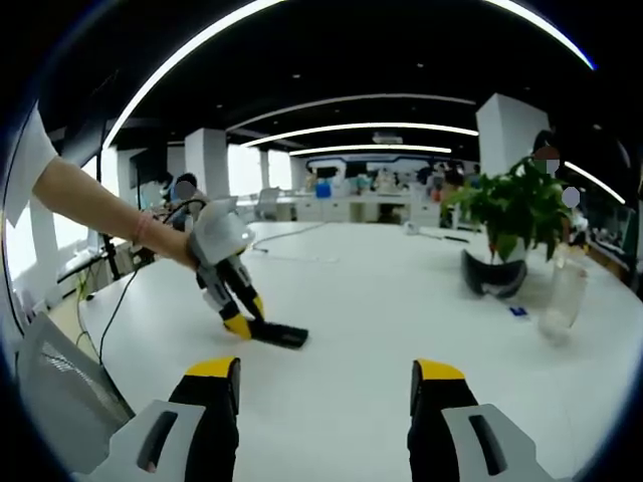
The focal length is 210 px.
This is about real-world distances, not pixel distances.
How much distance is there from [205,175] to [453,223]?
4.02 m

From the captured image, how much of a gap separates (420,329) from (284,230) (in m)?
0.86

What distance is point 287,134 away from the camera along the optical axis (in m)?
4.46

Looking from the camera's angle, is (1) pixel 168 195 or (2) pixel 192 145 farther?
(2) pixel 192 145

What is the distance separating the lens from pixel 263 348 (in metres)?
0.29

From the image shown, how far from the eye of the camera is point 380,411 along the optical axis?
0.18 metres

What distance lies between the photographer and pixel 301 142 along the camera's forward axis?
189.07 inches

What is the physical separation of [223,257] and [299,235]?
68.8 centimetres

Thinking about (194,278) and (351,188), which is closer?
(194,278)

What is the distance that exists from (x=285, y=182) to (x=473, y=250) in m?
5.00

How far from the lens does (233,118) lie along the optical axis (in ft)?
10.18

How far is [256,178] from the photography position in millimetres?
4924

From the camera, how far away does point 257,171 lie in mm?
4907

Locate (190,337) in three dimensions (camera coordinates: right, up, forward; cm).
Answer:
(-23.2, -14.0, 30.1)

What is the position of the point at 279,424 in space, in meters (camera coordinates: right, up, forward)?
(-0.046, -0.178, 0.173)

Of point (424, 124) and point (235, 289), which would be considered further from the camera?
point (424, 124)

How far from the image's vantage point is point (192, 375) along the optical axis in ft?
0.25
